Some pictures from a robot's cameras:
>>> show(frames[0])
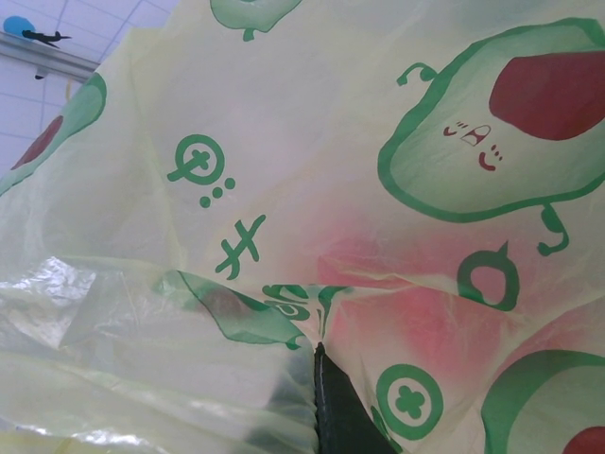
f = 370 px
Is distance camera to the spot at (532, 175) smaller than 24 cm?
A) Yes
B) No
A)
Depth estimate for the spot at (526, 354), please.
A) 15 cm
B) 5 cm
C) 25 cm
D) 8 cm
A)
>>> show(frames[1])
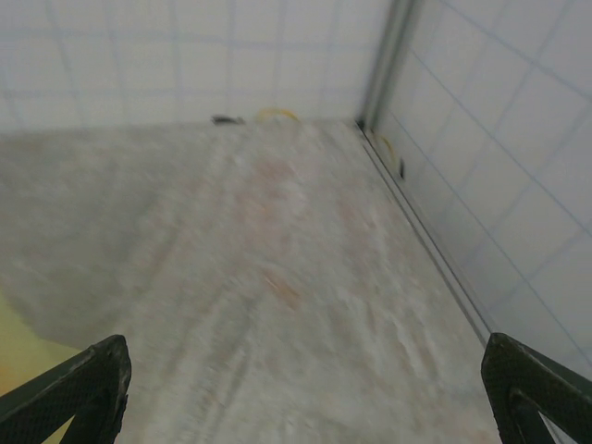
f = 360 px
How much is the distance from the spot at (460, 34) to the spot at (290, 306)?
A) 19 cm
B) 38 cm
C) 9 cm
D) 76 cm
B)
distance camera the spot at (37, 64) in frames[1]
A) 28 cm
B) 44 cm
B)
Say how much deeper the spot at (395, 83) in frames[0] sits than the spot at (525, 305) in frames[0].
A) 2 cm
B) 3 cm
B)
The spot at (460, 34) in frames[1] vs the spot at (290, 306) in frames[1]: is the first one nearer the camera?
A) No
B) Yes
A)
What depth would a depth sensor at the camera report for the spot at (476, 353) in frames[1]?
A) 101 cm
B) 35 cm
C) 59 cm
B)
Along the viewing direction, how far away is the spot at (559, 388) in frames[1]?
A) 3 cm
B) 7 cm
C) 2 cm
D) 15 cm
B)
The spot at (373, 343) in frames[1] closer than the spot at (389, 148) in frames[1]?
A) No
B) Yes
B)
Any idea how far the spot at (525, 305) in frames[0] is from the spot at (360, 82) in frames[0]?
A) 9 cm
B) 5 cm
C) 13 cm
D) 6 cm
C)
